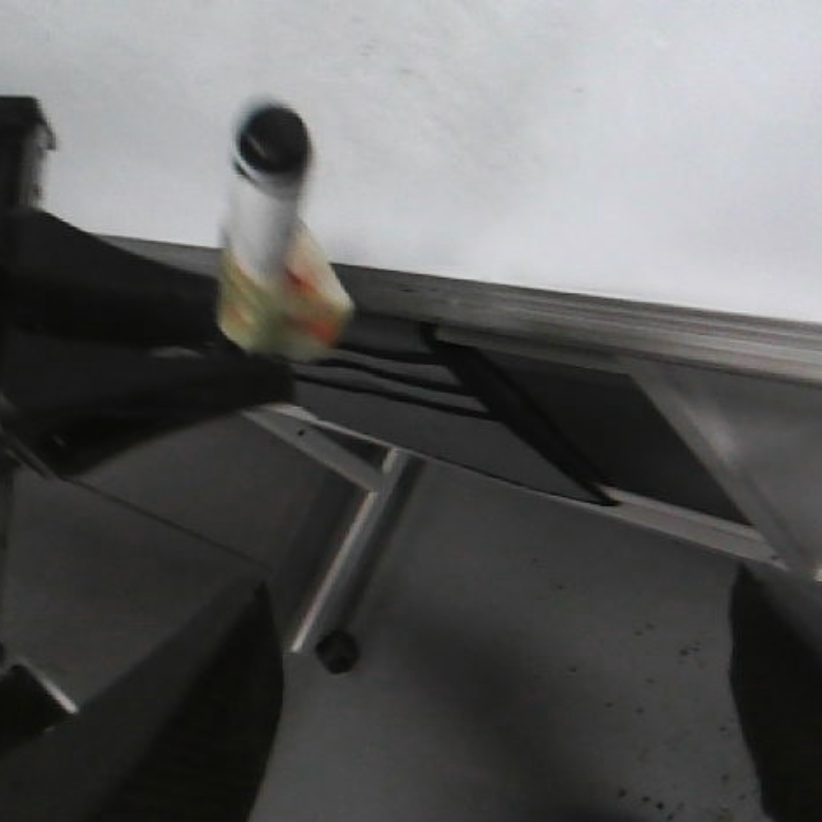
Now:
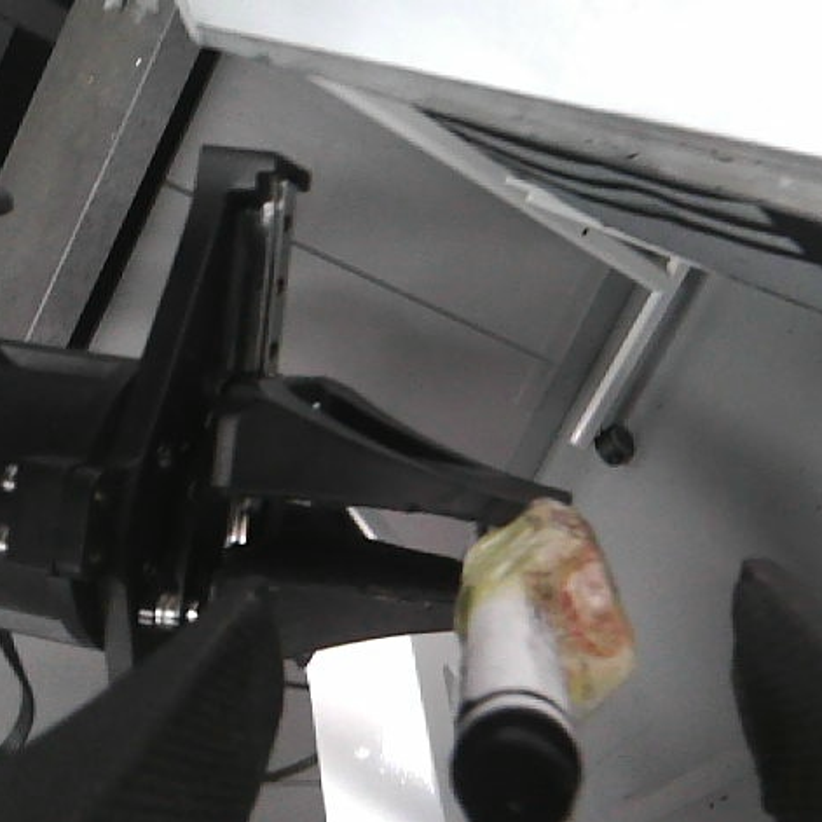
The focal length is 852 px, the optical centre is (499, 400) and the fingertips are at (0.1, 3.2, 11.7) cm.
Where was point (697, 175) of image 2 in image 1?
[387, 305]
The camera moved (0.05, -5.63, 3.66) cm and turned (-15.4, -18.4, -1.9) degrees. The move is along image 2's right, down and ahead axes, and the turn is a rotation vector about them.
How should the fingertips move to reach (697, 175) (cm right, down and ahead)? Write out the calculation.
In image 1: (387, 305)
Lens distortion: small
With the camera's turn undone = (387, 305) rotated by (15.4, 18.4, 1.9) degrees = (674, 56)
Parallax in y = 56 - 175 = -119 px
Pixels from centre = 56 - 400 = -344 px
Depth = (focal length * move down - pixels from centre * move ahead) / parallax = (852 * (-5.63) - (-344) * 3.66) / (-119) = (-4796.76 - (-1259.04)) / (-119) = -3537.72 / (-119) = 29.7 cm
Right of the camera = (x - centre x) * depth / focal length = (697 - 499) * 29.7 / 852 = 6.9 cm
Down from the camera = (y - centre y) * depth / focal length = (175 - 400) * 29.7 / 852 = -7.8 cm
From the fingertips = (right, down, depth) - fingertips = (6.9, -7.8, 29.7) - (0.1, 3.2, 11.7) = (6.8, -11.0, 18.0) cm
If I closed now, would that point be between the fingertips? no
